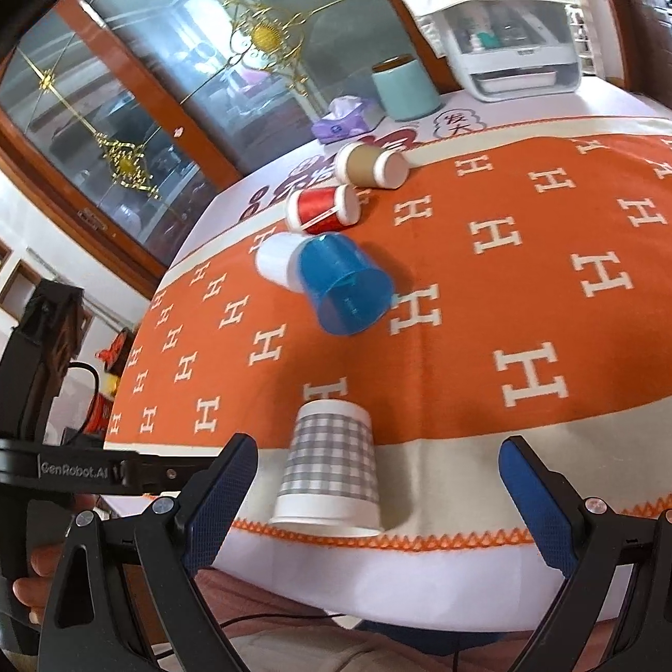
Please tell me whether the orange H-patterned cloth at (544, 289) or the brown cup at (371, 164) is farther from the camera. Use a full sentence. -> Of the orange H-patterned cloth at (544, 289) and the brown cup at (371, 164), the more distant from the viewpoint is the brown cup.
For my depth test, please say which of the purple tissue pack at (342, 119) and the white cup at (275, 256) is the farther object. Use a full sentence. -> Of the purple tissue pack at (342, 119) and the white cup at (275, 256), the more distant from the viewpoint is the purple tissue pack.
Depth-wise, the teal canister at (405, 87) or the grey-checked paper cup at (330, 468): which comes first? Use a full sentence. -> Looking at the teal canister at (405, 87) and the grey-checked paper cup at (330, 468), the camera sits closer to the grey-checked paper cup.
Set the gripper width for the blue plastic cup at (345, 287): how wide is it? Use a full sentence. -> The blue plastic cup at (345, 287) is approximately 6.6cm in width.
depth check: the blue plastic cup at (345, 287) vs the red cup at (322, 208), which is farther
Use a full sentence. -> Between the blue plastic cup at (345, 287) and the red cup at (322, 208), the greater distance from the camera belongs to the red cup.
